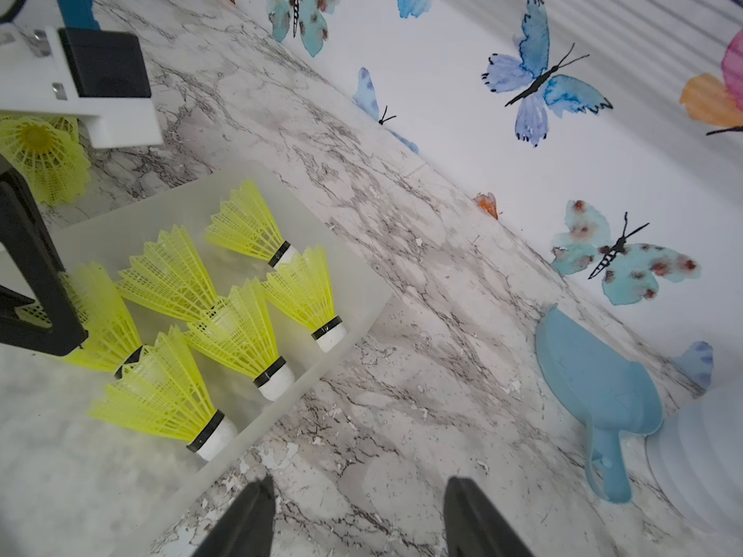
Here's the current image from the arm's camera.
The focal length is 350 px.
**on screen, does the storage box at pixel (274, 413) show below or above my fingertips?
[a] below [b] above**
[b] above

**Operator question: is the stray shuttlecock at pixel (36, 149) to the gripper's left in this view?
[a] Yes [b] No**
[a] Yes

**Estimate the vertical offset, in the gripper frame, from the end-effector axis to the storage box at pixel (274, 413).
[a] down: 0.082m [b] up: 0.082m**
[a] down: 0.082m

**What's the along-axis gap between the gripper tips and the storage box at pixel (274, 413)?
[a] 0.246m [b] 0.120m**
[b] 0.120m

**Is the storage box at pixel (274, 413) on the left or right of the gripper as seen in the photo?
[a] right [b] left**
[b] left

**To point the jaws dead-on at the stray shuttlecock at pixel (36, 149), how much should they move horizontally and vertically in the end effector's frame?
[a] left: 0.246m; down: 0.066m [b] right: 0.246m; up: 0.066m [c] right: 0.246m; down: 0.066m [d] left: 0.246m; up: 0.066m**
[d] left: 0.246m; up: 0.066m

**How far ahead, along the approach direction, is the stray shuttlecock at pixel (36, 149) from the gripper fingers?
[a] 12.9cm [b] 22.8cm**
[b] 22.8cm

